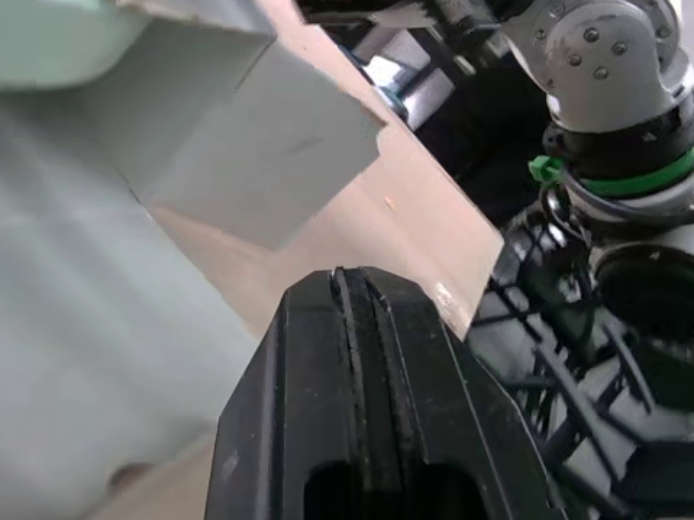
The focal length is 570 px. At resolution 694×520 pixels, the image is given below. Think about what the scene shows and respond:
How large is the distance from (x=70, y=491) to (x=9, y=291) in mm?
54

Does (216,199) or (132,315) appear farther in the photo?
(216,199)

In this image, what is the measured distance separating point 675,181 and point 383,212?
16.1cm

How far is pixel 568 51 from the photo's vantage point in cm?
22.1

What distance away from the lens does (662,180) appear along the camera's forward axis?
25.5cm

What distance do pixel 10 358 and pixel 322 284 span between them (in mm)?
92

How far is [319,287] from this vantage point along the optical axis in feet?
0.264

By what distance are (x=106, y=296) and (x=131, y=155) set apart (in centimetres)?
6.1

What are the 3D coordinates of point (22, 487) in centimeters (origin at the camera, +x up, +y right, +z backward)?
(-4.7, -6.6, -11.3)

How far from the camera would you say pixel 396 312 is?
7.2 cm

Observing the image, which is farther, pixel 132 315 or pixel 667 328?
pixel 667 328

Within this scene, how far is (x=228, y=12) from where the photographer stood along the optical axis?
14.2cm

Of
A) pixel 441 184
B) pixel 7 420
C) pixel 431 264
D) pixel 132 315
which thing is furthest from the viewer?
pixel 441 184

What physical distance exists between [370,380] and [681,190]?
0.796ft

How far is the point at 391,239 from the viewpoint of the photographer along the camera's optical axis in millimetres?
338

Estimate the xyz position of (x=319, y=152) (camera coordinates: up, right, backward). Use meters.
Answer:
(0.039, -0.010, -0.204)

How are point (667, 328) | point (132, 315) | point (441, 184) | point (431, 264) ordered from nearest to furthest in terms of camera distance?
point (132, 315)
point (667, 328)
point (431, 264)
point (441, 184)

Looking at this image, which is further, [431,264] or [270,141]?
[431,264]

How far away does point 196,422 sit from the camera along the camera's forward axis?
15.2 centimetres

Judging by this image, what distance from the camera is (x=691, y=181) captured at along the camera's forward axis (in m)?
0.252

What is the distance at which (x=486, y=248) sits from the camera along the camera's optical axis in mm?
459

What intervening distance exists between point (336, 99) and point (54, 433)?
127 mm

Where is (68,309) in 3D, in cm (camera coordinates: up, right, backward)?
(-1.3, -7.4, -14.8)
